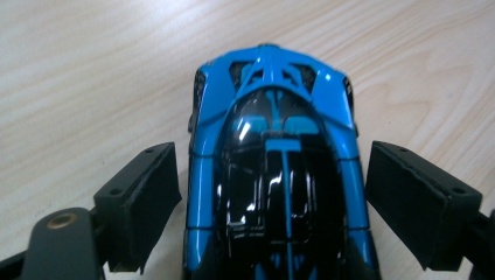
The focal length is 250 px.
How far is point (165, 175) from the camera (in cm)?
8.2
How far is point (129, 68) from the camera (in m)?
0.134
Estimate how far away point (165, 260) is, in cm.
10.0
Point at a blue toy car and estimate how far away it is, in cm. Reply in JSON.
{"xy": [277, 224], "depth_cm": 7.1}
